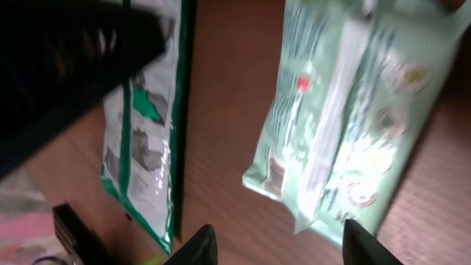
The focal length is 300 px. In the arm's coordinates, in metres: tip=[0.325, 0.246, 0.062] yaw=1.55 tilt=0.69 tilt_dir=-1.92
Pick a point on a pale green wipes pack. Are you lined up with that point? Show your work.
Pale green wipes pack: at (371, 37)
Going straight down, the gripper lands at: (351, 192)
Error right in the picture ≈ 0.007 m
Error up in the picture ≈ 0.068 m
Picture right, in the arm's axes = (cos(yaw), sin(yaw)) = (cos(1.55), sin(1.55)) = (0.021, 1.000)
Picture up, in the arm's axes = (-sin(yaw), cos(yaw)) = (-1.000, 0.021)
Move = error right × picture right + error up × picture up = 0.007 × (0.021, 1.000) + 0.068 × (-1.000, 0.021) = (-0.068, 0.008) m
Target = tip + move = (0.325, 0.246) + (-0.068, 0.008) = (0.257, 0.254) m
Length of the move = √((-0.068)² + 0.008²) = 0.068 m
Lined up (within 0.02 m)? 0.068 ≥ 0.02, so no
